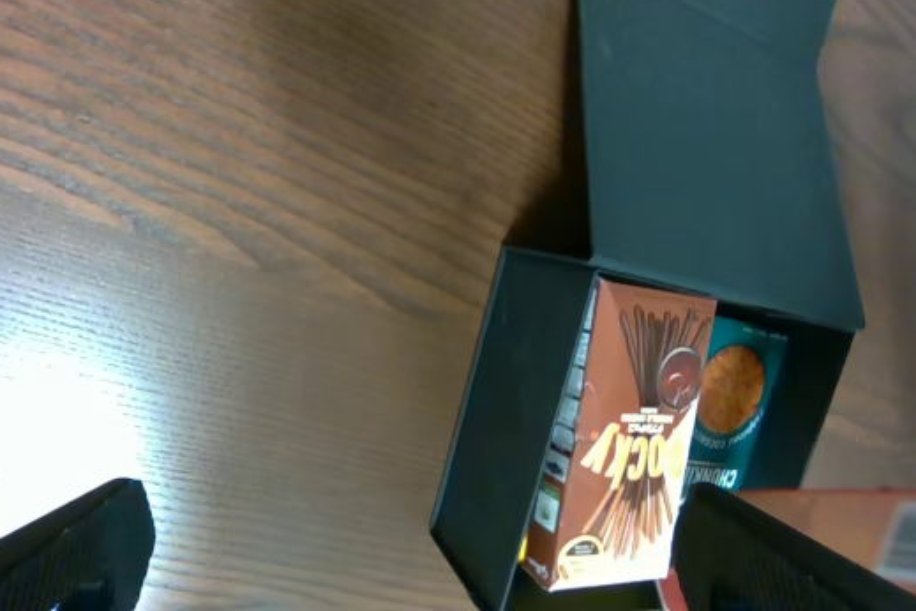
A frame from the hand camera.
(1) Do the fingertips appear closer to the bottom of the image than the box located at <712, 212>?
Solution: Yes.
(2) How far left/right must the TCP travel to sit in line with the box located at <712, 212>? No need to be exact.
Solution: Close to 16 cm to the right.
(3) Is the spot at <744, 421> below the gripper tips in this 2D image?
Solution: No.
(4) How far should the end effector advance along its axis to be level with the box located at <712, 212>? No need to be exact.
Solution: 22 cm from the fingertips.
